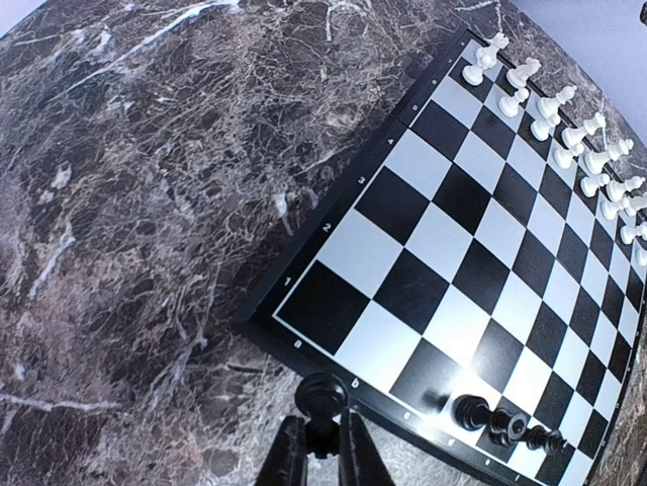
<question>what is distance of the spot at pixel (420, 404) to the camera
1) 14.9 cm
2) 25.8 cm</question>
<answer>1)</answer>
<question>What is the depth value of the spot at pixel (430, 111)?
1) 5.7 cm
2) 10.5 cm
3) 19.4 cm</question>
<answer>3)</answer>
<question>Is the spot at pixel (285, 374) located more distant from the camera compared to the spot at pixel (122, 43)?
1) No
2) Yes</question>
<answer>1)</answer>
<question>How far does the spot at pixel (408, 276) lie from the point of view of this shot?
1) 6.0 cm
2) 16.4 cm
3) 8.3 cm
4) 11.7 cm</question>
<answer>2)</answer>
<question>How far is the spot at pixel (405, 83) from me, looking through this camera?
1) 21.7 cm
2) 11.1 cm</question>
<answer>1)</answer>
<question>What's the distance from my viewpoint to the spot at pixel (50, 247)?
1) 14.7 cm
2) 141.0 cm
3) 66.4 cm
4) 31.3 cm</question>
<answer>1)</answer>
